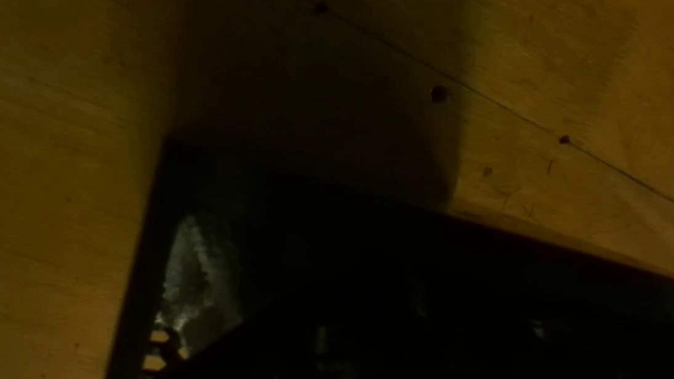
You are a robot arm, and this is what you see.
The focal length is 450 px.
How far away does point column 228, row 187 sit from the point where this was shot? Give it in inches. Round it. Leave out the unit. 8
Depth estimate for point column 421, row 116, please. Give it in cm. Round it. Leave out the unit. 22
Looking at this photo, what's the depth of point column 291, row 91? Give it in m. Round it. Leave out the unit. 0.20
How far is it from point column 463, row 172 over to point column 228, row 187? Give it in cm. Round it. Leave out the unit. 12
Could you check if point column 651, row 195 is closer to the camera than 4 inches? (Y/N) N
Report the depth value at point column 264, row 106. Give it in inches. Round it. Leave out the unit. 8
